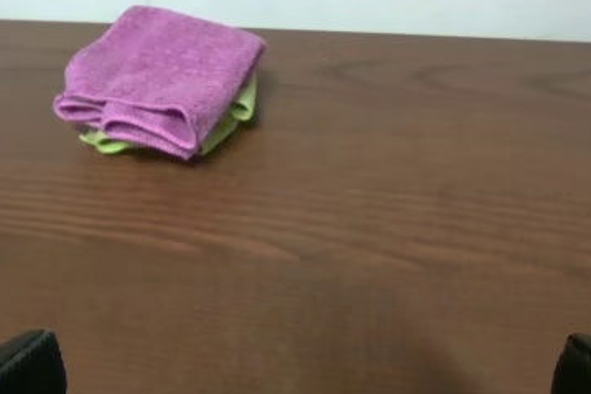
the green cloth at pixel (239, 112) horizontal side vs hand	Left.
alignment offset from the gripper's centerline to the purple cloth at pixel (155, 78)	Left 0.111 meters / down 0.041 meters.
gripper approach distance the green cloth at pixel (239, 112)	0.323 meters.
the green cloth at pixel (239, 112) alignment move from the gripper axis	Left 0.050 meters / down 0.071 meters.
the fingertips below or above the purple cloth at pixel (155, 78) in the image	Below.
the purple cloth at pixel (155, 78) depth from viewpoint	0.397 meters.
